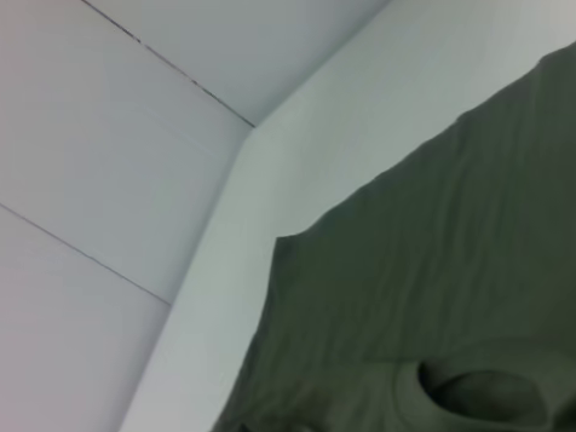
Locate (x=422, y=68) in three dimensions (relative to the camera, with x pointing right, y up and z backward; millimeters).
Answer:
(143, 157, -784)

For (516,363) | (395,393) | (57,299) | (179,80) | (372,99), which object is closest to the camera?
(516,363)

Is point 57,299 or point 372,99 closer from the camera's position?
point 372,99

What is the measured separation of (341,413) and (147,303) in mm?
586

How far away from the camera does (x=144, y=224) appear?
1.10 meters

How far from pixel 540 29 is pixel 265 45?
1.909 ft

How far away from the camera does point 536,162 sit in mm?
504

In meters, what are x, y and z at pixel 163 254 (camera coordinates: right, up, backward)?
(-0.185, -0.058, -1.096)

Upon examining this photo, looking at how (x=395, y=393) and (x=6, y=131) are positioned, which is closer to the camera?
(x=395, y=393)

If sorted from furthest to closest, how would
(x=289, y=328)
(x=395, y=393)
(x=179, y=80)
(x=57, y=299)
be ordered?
1. (x=179, y=80)
2. (x=57, y=299)
3. (x=289, y=328)
4. (x=395, y=393)

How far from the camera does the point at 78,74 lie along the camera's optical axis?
1121mm

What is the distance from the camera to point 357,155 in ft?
2.60

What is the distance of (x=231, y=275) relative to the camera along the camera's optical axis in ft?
3.00

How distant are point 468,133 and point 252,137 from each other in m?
0.67

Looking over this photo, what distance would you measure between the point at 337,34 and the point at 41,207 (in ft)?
1.59

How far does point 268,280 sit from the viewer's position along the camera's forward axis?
0.79 metres

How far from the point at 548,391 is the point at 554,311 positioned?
0.05 meters

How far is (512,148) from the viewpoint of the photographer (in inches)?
21.23

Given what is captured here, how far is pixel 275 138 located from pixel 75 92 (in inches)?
11.92

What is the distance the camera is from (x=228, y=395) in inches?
27.95

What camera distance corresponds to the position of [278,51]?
1.14 meters

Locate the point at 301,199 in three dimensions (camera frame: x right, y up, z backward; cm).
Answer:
(1.6, 2.0, -86.1)

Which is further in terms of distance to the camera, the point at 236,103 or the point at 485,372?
the point at 236,103
